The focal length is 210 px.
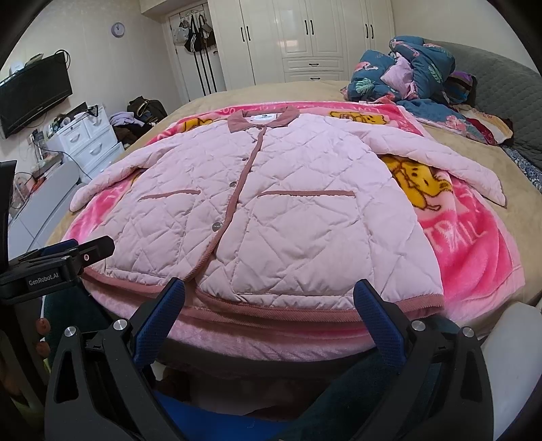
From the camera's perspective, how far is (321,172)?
0.340 metres

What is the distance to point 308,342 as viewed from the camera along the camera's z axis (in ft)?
0.648

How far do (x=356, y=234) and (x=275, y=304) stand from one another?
0.120 meters

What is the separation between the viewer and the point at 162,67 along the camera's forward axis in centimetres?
225.4

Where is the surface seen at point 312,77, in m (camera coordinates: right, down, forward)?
(0.561, -1.908, 2.197)

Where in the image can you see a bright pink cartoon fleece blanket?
(474, 243)

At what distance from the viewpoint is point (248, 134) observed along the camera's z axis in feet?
1.793

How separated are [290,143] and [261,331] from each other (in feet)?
1.299

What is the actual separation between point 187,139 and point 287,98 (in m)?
0.706

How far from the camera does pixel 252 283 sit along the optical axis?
8.14 inches

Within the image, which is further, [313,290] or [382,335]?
[313,290]

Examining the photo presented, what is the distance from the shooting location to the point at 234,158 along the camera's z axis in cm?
43.5

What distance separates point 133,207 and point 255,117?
510mm

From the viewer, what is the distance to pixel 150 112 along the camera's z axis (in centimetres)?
182.7

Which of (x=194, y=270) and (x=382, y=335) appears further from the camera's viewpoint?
(x=194, y=270)

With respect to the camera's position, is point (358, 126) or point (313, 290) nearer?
point (313, 290)

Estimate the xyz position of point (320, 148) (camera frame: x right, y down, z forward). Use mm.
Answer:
(109, -160, 415)

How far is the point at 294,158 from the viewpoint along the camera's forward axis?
39.4 centimetres
